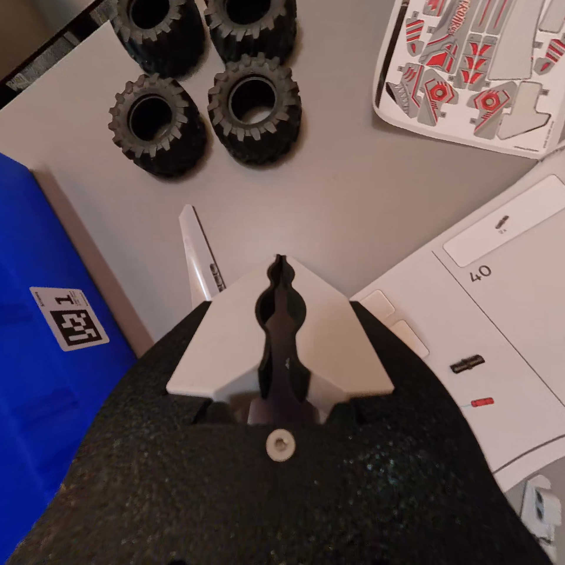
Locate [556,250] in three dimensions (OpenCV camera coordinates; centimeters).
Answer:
(13.4, -1.5, 11.6)

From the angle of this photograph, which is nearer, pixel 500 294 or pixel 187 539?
pixel 187 539

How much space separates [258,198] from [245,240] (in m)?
0.029

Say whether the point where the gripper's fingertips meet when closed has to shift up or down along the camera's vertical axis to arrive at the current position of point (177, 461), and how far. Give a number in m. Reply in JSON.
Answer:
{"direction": "down", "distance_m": 0.050}

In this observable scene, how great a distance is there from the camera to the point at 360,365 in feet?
0.235

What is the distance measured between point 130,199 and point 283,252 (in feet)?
0.388

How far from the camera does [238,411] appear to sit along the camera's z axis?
0.238 feet

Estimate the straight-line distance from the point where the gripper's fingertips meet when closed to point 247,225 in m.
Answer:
0.034

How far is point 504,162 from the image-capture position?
0.138 metres

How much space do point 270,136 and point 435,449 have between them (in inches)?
5.99

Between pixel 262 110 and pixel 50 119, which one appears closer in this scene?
pixel 262 110

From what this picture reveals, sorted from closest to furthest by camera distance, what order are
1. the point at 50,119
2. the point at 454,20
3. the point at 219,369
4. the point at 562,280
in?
the point at 219,369 → the point at 562,280 → the point at 454,20 → the point at 50,119

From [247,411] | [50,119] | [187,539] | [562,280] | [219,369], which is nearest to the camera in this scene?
[187,539]

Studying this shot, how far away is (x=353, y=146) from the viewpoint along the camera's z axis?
151 millimetres

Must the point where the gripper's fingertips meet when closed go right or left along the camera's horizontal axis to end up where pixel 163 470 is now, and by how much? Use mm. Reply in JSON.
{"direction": "left", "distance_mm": 23}

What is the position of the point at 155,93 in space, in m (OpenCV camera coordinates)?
(-0.077, -0.115, 0.144)

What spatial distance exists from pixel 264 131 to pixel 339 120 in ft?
0.177

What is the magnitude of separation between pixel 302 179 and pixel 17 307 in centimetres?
16.4

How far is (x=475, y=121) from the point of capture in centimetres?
14.1

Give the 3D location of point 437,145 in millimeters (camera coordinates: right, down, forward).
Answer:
(94, -84, 144)

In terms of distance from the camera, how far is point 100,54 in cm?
17.8

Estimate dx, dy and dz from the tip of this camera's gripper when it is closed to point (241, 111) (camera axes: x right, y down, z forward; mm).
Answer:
(-27, -97, 1)

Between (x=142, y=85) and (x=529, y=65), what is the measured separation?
0.230m

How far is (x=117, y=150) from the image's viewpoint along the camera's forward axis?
0.570 ft

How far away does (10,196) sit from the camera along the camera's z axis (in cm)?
14.7

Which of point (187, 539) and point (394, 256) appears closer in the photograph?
point (187, 539)

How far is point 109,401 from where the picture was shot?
0.062m
